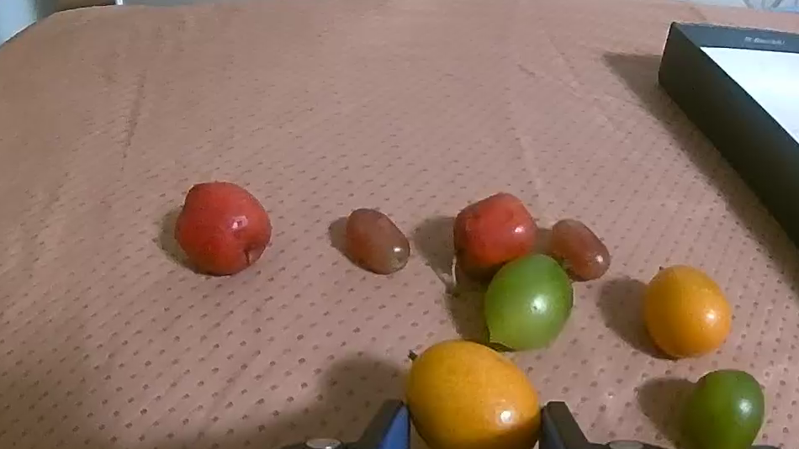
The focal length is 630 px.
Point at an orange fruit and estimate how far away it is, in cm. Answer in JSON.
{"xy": [685, 302], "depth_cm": 20.8}
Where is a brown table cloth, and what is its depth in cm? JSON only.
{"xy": [21, 340], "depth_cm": 18.8}
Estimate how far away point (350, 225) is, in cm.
23.3
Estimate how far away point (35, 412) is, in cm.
17.0
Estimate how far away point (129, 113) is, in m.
0.29
